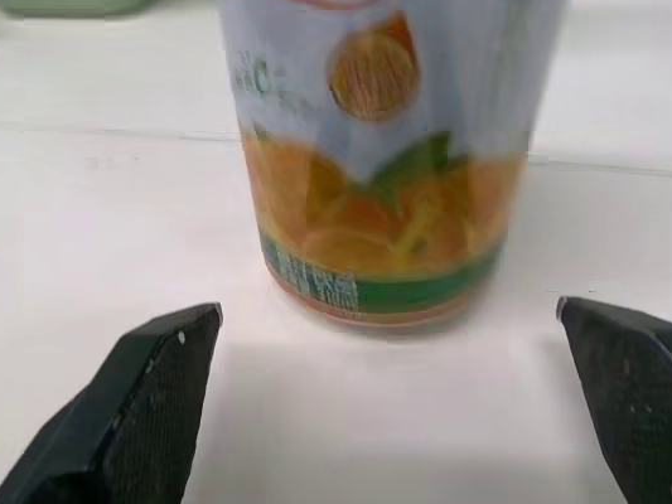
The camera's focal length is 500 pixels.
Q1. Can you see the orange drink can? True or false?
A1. true

